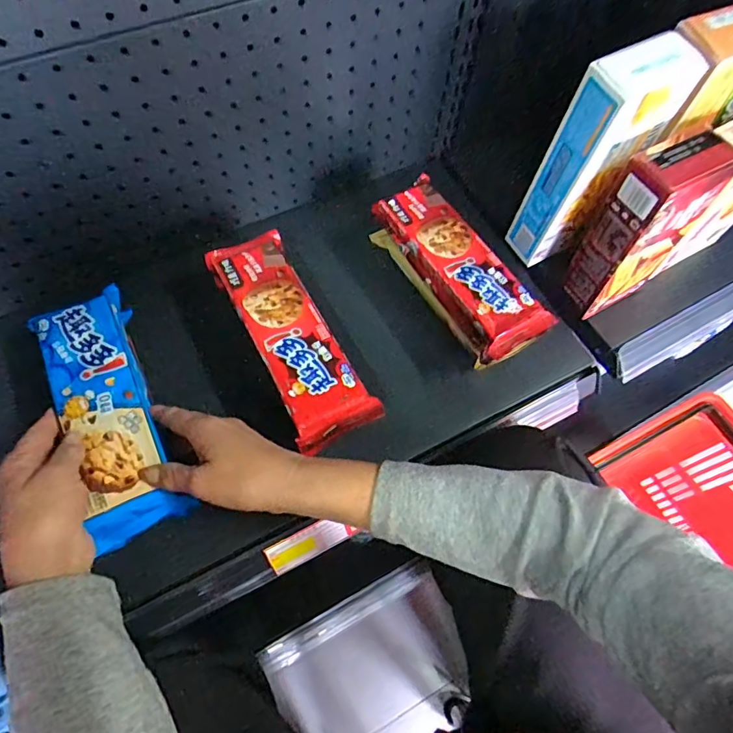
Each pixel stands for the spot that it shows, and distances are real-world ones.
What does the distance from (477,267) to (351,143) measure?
8.43 inches

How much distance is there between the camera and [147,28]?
1.293 feet

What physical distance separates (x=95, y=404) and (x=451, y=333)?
0.350 metres

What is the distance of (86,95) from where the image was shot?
41.5 centimetres

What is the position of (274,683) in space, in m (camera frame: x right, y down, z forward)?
(-0.139, 0.479, 0.782)

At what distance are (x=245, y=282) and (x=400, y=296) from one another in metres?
0.177

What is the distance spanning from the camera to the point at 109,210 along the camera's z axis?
51.7 centimetres

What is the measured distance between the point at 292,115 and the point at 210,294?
21.5 cm

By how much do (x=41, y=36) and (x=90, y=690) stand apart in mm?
444

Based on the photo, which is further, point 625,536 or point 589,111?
point 589,111

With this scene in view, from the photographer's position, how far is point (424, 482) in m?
0.380

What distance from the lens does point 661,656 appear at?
0.916ft

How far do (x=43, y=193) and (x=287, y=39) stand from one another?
0.855 ft

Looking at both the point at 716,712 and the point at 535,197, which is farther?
the point at 535,197

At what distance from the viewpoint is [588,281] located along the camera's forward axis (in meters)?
0.540

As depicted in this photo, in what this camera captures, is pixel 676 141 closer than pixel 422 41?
Yes

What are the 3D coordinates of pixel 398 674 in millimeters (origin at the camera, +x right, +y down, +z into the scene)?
(49, 470, 789)

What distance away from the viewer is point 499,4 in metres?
0.537

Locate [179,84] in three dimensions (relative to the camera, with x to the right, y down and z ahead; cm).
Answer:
(-16.0, -24.1, 44.2)

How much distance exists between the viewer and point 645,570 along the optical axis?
1.025ft

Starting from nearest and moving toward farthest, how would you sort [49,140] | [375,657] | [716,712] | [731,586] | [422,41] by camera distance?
1. [716,712]
2. [731,586]
3. [49,140]
4. [422,41]
5. [375,657]

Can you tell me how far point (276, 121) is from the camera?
52.0cm

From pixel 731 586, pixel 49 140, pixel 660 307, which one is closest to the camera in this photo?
pixel 731 586
